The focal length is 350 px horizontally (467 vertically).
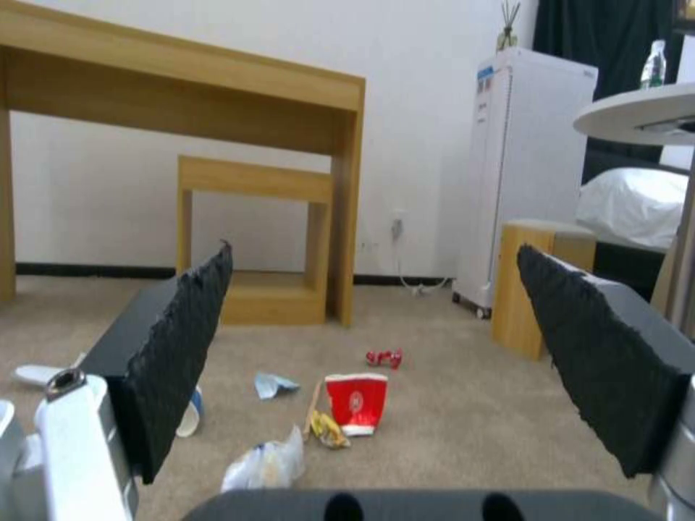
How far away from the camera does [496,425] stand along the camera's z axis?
0.961 metres

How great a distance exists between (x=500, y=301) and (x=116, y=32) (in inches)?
64.85

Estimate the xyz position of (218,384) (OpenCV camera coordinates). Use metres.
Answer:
(-0.372, 0.263, 0.986)

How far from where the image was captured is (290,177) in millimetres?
1395

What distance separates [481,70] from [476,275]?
0.835 m

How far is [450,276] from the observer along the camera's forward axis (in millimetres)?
2387

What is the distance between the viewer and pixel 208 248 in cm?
190.6

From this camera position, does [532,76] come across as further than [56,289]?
Yes

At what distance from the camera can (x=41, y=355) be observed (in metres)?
1.017

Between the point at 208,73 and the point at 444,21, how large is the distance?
158.8 centimetres

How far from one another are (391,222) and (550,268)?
212.3cm

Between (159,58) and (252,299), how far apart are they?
2.367ft

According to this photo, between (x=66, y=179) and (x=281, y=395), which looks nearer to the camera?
(x=281, y=395)

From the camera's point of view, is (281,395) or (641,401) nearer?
(641,401)

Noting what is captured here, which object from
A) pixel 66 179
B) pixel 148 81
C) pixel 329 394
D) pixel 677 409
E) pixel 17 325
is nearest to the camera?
pixel 677 409

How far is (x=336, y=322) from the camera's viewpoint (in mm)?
1535

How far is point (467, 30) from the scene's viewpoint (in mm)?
2234

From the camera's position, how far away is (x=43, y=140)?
5.335 ft

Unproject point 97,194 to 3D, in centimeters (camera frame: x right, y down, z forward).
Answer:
(-125.3, -25.3, 171.2)

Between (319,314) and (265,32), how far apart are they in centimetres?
122.2

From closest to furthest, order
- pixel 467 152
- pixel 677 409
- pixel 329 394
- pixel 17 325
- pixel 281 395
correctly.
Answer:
pixel 677 409 < pixel 329 394 < pixel 281 395 < pixel 17 325 < pixel 467 152

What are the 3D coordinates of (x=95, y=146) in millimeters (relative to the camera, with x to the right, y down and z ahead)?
(-1246, -427, 1691)

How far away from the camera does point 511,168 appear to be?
1739 millimetres
